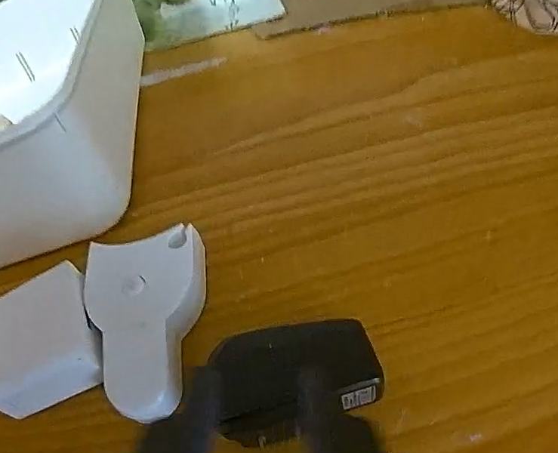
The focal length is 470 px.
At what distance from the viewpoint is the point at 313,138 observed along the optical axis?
0.25 m

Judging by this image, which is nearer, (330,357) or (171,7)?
(330,357)

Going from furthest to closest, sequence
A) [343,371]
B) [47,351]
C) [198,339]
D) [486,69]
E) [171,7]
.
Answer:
[171,7] → [486,69] → [198,339] → [47,351] → [343,371]

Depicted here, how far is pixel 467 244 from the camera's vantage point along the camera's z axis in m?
0.20

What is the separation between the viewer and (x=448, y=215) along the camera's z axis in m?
0.21

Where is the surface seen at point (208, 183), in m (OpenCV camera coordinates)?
(-0.037, -0.023, 0.249)

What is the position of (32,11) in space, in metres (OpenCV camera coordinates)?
(-0.212, -0.193, 0.338)

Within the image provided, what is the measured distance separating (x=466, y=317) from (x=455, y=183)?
0.235ft

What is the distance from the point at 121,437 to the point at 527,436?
16.0cm

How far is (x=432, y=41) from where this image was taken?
11.59 inches

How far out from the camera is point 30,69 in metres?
0.38

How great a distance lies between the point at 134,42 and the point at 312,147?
0.571ft

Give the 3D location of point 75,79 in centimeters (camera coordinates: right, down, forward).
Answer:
(-8.9, -6.6, 18.6)

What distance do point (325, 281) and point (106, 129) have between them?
0.13 m

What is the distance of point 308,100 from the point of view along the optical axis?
0.28m

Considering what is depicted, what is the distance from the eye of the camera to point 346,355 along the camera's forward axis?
15.0 cm

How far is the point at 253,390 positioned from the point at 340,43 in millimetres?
252

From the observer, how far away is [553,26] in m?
0.27

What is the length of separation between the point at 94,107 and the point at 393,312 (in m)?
0.17

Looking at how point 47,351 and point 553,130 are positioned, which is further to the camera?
point 553,130

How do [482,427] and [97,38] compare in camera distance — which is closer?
[482,427]

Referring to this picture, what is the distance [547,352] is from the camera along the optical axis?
0.16m

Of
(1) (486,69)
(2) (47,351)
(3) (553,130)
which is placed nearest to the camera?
(2) (47,351)
